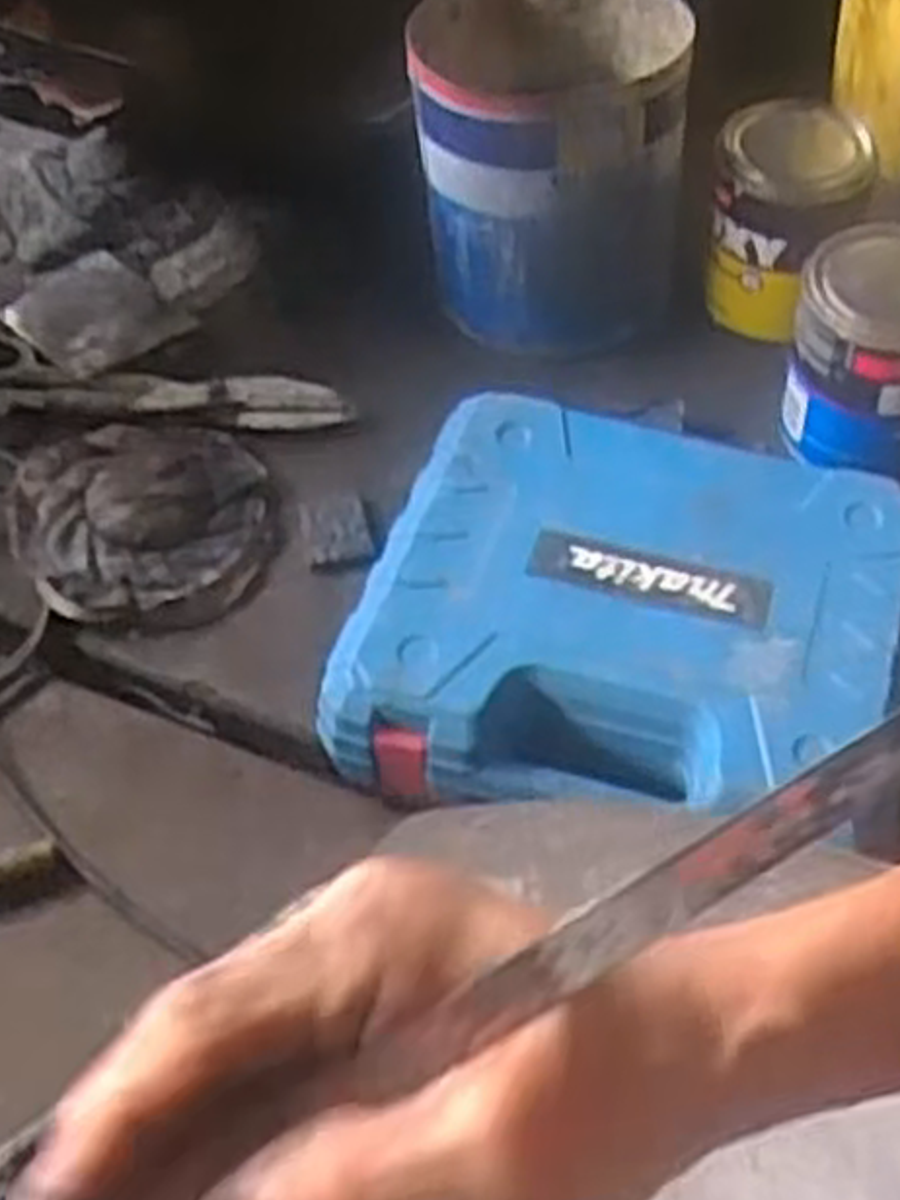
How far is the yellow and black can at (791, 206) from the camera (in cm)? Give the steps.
Endpoints: (786, 97), (786, 343)
Real size ≈ 16.2 cm
Size in the image = 343 - 97 = 246 px
Focal length ≈ 1500 px
Distance from the camera = focal length × real size / size in the image = 1500 × 16.2 / 246 = 98.8 cm
